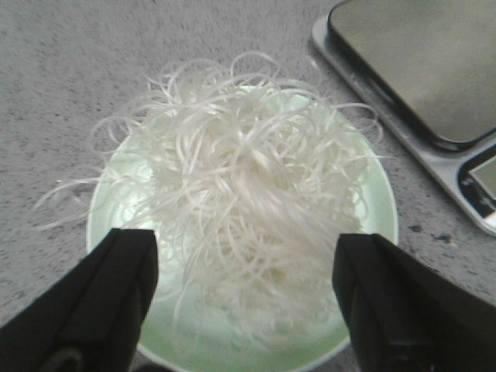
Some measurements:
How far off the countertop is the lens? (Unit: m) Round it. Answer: about 0.23 meters
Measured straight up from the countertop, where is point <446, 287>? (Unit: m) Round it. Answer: about 0.15 meters
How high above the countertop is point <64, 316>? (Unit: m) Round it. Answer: about 0.16 meters
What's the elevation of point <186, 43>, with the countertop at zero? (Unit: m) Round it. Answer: about 0.00 meters
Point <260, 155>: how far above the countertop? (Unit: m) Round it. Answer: about 0.08 meters
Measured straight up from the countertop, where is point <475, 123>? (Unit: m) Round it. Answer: about 0.03 meters
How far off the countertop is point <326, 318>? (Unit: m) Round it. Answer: about 0.02 meters
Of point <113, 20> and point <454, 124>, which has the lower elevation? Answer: point <113, 20>
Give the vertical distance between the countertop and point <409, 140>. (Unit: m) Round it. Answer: about 0.02 meters
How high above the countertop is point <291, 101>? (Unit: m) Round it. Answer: about 0.02 meters
